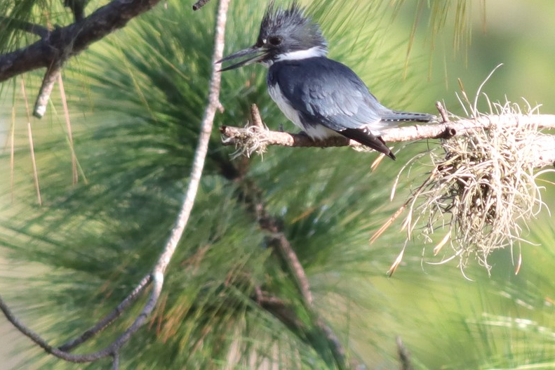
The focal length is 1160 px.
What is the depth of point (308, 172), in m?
2.00
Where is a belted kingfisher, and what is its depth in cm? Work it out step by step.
Location: (317, 83)
Edges: (258, 32), (395, 157)
Size in pixels = √((395 - 258)² + (157 - 32)²) = 185 px
Physical size ≈ 30.2 cm
Distance = focal length · physical size / size in pixels = 1160 · 30.2 / 185 = 189.4 cm
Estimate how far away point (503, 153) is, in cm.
152.6
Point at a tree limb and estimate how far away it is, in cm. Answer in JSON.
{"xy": [165, 251], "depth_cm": 152.5}
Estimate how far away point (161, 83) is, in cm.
204.2
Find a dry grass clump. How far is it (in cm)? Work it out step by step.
Location: (476, 189)
Edges: (391, 272), (532, 108)
Size in pixels = √((532 - 391)² + (272 - 108)²) = 216 px
Physical size ≈ 28.4 cm
Distance = focal length · physical size / size in pixels = 1160 · 28.4 / 216 = 152.5 cm
